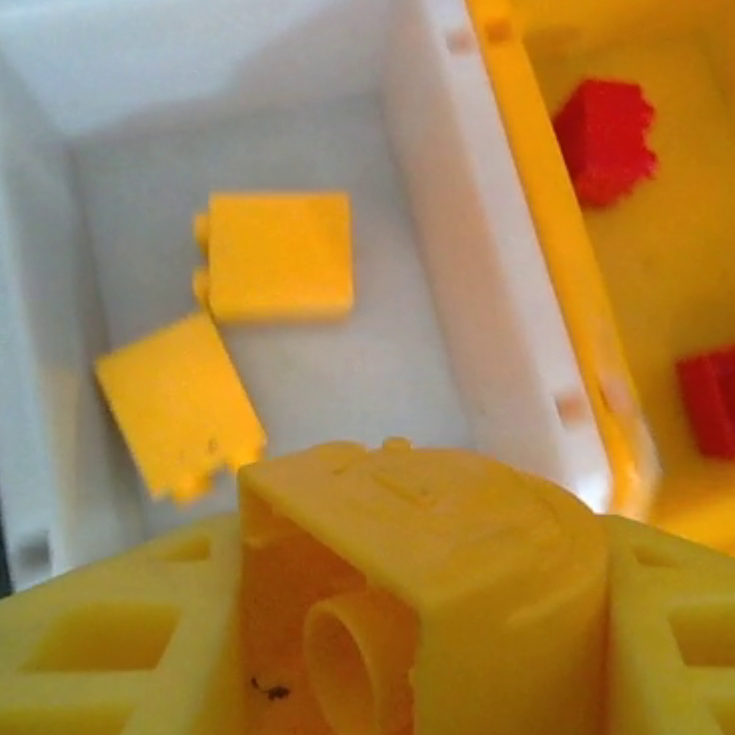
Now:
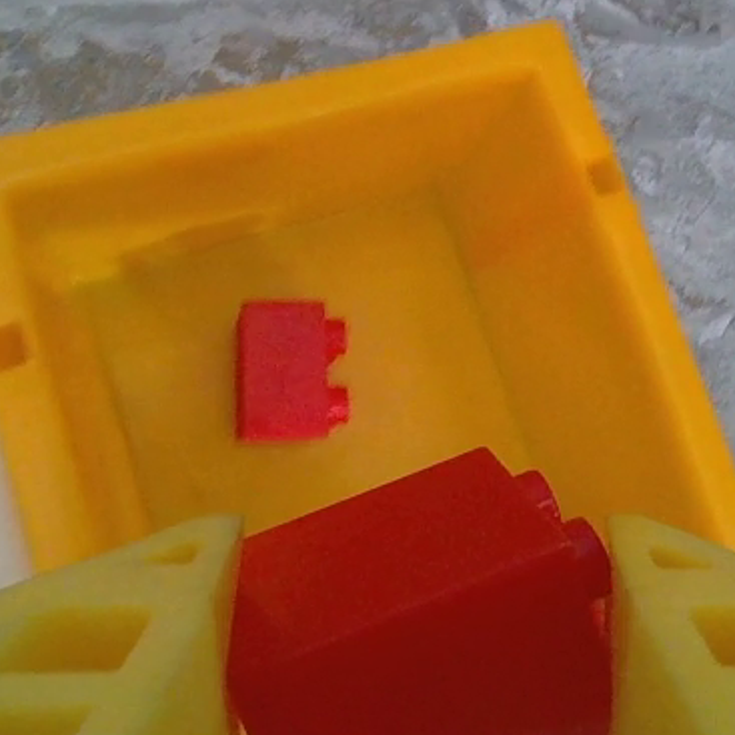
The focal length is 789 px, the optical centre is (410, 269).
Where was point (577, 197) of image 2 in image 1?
out of view
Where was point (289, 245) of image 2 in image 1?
[589, 67]
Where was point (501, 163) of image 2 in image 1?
out of view
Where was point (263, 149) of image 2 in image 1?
out of view
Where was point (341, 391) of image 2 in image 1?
[652, 155]
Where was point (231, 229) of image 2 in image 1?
[561, 40]
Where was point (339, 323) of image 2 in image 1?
[648, 106]
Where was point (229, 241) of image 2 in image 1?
[548, 58]
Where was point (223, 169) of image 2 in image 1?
out of view
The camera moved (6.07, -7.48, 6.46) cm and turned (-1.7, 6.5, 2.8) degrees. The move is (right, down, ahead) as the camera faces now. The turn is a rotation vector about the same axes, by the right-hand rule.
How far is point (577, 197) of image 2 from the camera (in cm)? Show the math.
Same point in image 1: out of view, so can't triangulate
Depth by eye ≈ 15.6 cm
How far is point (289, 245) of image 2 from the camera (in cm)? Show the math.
Same point in image 1: (589, 67)
Lens distortion: small
Corrected for the turn = (589, 67) rotated by (1.7, -6.5, -2.8) degrees = (487, 40)
Disparity in y = 40 - 245 = -205 px
Pixels from centre = 40 - 269 = -229 px
Depth = (focal length * move down - pixels from centre * move ahead) / disparity = (789 * (-7.48) - (-229) * 6.46) / (-205) = (-5901.72 - (-1479.34)) / (-205) = -4422.38 / (-205) = 21.6 cm
